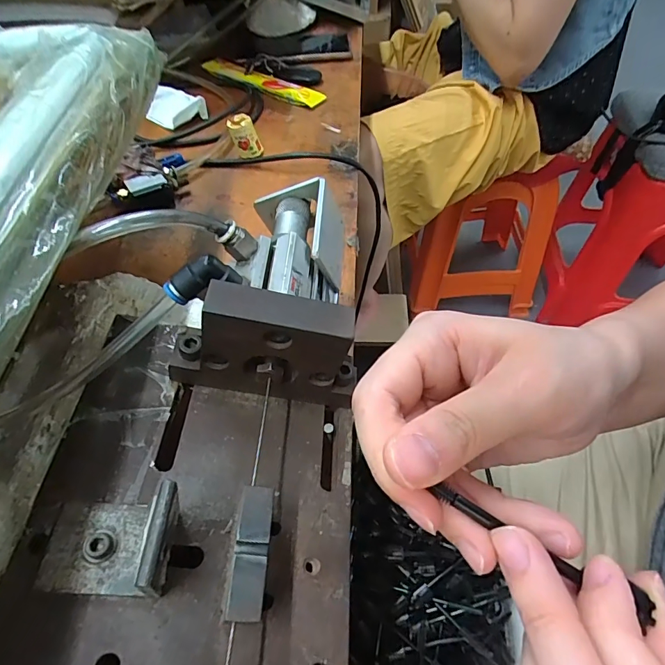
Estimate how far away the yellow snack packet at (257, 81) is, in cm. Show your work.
Opposite edges: (203, 63), (321, 102)
True size ≈ 16.5 cm
Size in pixels = sqrt((321 - 203)^2 + (102 - 63)^2) = 124 px
Focal length ≈ 430 px
Distance = focal length * true size / size in pixels = 430 * 16.5 / 124 = 57.2 cm
